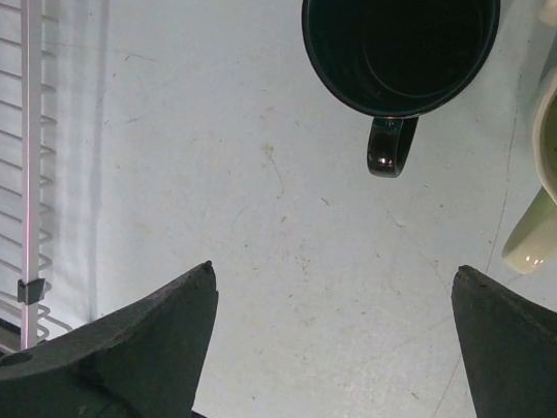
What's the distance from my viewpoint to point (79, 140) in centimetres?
41.2 cm
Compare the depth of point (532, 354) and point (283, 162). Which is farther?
point (283, 162)
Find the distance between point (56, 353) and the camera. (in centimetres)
8.2 cm
